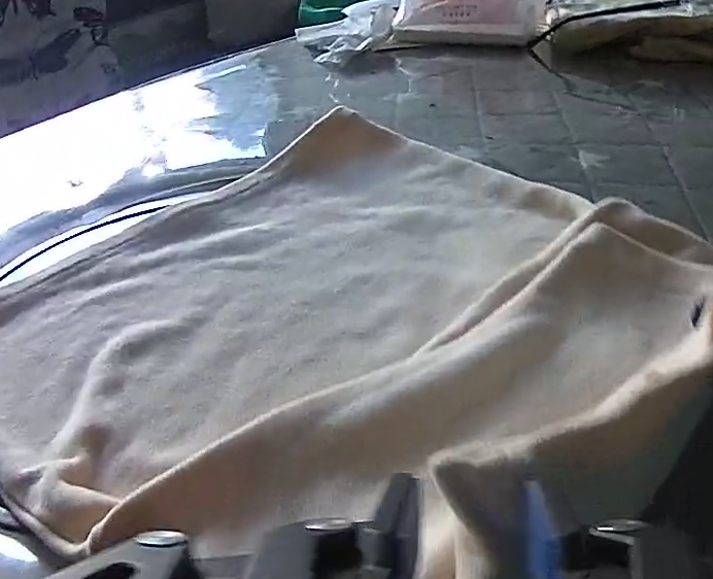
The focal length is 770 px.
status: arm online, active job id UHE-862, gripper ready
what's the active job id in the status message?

the active job id is UHE-862.

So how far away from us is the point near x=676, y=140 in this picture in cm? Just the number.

44

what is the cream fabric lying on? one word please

table

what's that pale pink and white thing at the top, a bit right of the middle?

a packet of some kind

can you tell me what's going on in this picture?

a cream piece of fabric is spread out on a shiny grey table, with part of it folded over and rumpled near the gripper. a few packets and some crumpled plastic sit at the far edge, and bright light reflects off the table on the left.

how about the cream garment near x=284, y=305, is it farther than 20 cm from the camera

yes

